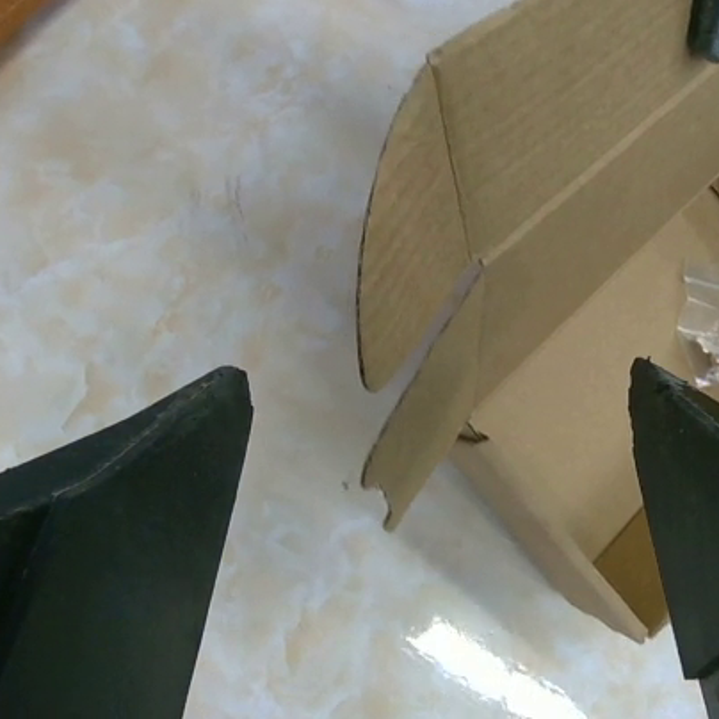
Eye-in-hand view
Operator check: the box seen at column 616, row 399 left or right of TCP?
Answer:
Looks like right.
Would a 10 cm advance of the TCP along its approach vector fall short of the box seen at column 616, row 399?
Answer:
No
